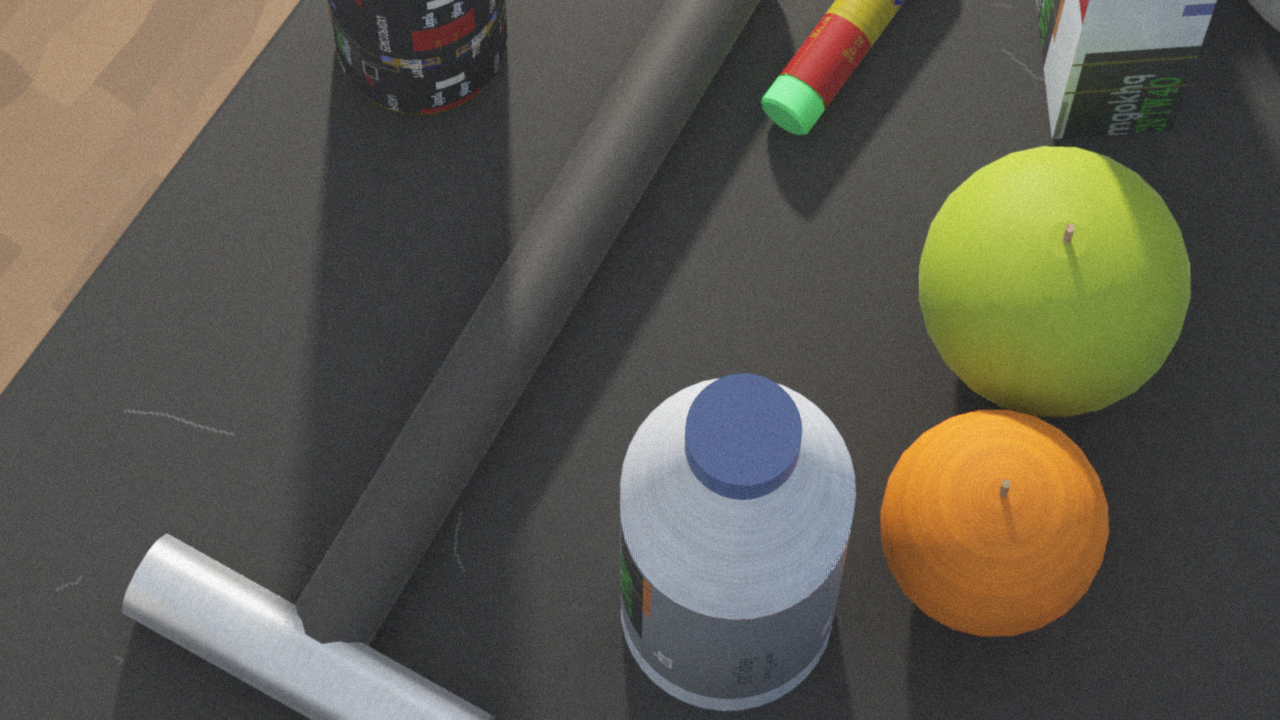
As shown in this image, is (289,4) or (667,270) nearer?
(667,270)

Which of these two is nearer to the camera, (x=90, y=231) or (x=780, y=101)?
(x=780, y=101)

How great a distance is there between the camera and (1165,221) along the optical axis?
122.0cm

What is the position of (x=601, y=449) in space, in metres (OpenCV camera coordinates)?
(-0.012, 0.027, 1.260)

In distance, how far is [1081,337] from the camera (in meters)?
1.20

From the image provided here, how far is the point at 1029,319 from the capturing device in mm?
1203

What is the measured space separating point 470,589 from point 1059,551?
0.18 metres

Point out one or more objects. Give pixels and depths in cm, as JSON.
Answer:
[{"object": "bottle", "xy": [733, 541], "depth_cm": 110.2}]

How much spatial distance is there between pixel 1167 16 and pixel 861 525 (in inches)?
6.96

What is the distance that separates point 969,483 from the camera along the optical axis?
119.5 centimetres

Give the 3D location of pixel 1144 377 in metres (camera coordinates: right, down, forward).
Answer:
(0.147, 0.005, 1.226)

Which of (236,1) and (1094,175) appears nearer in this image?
(1094,175)

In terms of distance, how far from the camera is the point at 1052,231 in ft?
3.95

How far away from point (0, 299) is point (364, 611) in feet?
3.08

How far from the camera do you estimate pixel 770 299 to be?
50.20 inches

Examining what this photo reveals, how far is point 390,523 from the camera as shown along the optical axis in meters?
1.23

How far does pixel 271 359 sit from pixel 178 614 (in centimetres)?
9.2

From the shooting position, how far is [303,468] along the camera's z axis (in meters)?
1.26
